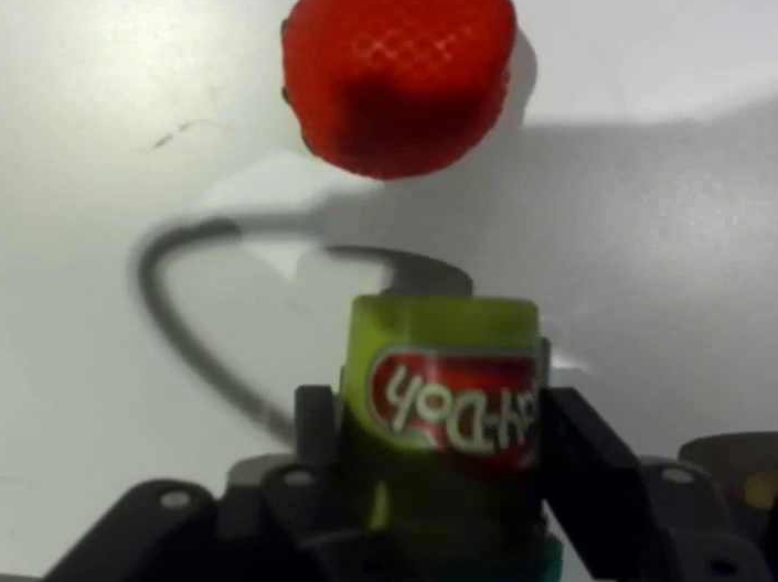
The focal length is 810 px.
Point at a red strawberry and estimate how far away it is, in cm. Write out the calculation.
Location: (403, 25)
Opposite edges: (284, 61), (512, 48)
Size in pixels = √((512 − 284)² + (61 − 48)²) = 228 px
Physical size ≈ 4.0 cm
Distance = focal length × physical size ÷ size in pixels = 810 × 4.0 ÷ 228 = 14.2 cm
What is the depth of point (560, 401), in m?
0.16
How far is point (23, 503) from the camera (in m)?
0.22
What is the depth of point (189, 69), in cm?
18.5
